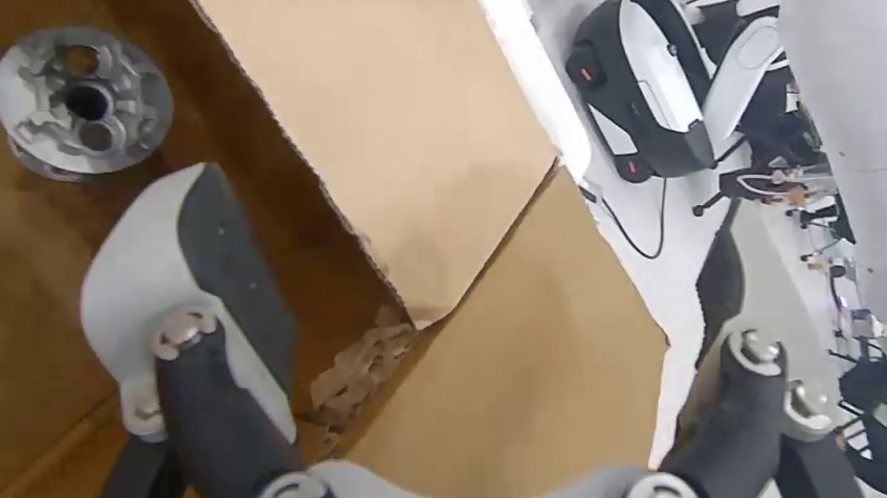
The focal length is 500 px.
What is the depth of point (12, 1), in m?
0.216
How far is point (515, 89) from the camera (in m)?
0.224
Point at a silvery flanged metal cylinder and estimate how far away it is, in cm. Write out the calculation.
Pixel: (79, 99)
Endpoints: (58, 28), (107, 173)
Size in the image = sqrt((107 - 58)**2 + (173 - 28)**2) = 153 px
True size ~ 6.0 cm
Distance = focal length * true size / size in the image = 500 * 6.0 / 153 = 19.6 cm
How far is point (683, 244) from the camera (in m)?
2.330
